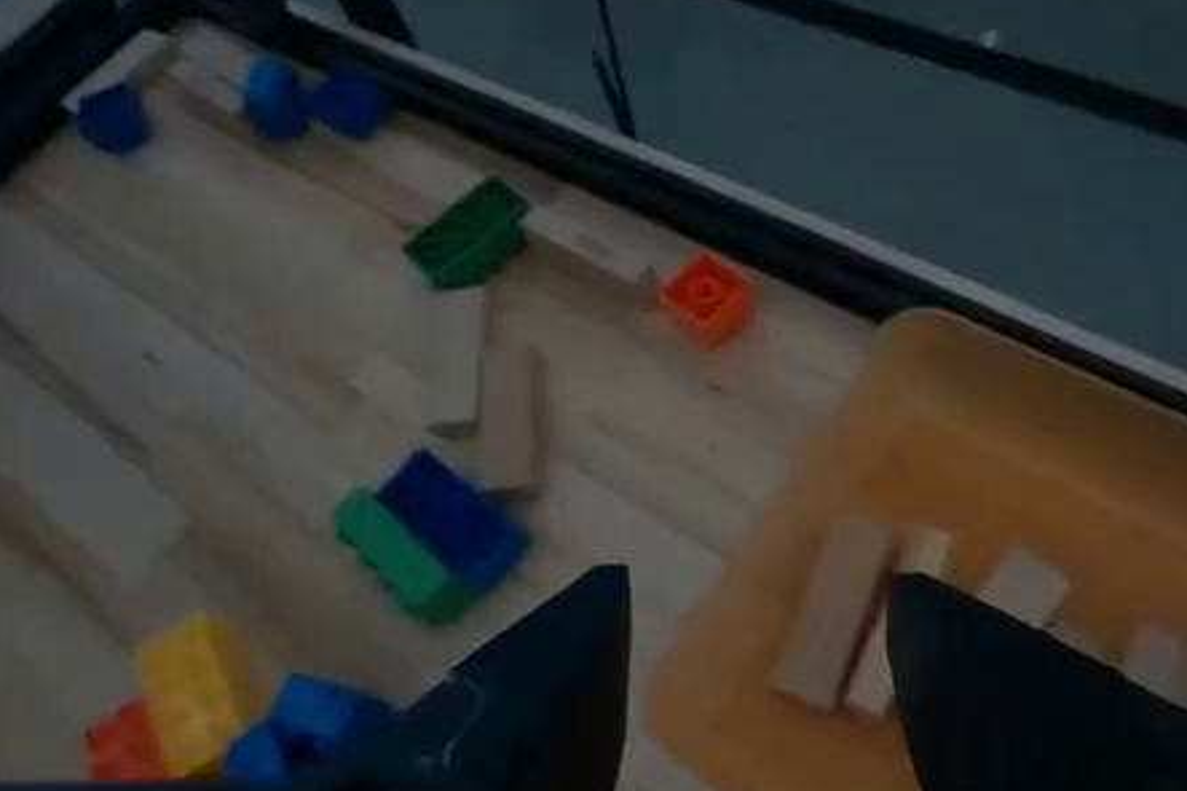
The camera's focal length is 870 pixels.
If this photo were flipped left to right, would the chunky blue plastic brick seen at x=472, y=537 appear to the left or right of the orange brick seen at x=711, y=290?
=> right
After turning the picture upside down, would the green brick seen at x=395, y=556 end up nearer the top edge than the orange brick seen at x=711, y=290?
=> yes
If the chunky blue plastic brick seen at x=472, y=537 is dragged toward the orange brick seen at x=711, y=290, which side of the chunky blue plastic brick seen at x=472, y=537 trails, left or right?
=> left
